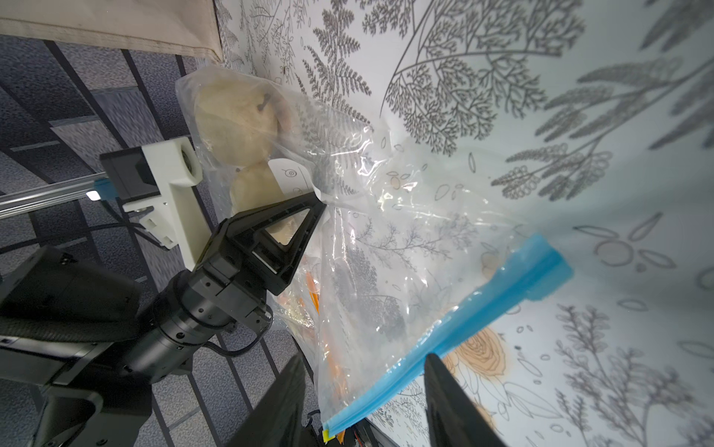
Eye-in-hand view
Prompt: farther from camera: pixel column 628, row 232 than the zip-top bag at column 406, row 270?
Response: No

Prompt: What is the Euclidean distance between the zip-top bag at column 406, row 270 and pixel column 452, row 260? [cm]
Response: About 4.3 cm

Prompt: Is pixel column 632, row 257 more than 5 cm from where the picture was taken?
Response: Yes

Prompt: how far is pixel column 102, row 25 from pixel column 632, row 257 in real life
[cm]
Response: About 46.3 cm

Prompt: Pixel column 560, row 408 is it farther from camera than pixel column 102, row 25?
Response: No

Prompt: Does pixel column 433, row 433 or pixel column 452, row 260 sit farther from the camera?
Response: Pixel column 452, row 260

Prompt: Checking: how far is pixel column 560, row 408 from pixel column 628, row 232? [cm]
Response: About 8.2 cm

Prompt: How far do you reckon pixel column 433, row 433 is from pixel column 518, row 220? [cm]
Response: About 7.6 cm

